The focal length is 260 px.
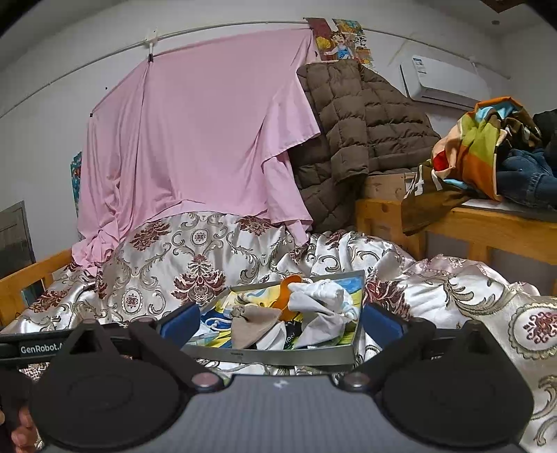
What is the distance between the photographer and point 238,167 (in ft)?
3.774

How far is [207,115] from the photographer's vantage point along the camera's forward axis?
3.594ft

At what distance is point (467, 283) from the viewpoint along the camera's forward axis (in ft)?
0.851

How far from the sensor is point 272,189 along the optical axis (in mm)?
885

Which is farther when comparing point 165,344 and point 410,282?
point 410,282

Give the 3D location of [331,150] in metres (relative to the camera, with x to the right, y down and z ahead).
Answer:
(0.157, -0.289, 0.767)

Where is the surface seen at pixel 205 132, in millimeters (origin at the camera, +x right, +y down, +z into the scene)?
(-356, -516, 1104)

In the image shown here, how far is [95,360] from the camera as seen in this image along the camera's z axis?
5.2 cm

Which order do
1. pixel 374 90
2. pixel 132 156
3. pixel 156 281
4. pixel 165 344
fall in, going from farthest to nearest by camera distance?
pixel 132 156 > pixel 374 90 > pixel 156 281 > pixel 165 344

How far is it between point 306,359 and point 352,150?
576mm

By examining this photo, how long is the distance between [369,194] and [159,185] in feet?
3.034

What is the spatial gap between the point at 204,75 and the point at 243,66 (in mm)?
204

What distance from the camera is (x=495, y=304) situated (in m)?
0.203

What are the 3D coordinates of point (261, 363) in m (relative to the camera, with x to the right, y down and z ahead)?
(-0.029, 0.179, 0.352)

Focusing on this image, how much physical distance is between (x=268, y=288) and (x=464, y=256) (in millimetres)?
427

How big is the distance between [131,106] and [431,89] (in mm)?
1693

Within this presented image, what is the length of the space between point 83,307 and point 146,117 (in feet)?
3.197

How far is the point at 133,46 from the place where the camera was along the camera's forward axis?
0.985 m

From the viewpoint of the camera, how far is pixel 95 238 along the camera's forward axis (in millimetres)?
918

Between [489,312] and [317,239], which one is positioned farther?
[317,239]

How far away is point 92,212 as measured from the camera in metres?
1.036

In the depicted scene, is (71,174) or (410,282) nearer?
(410,282)

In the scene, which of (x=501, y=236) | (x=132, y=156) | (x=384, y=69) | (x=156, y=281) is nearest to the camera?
(x=501, y=236)
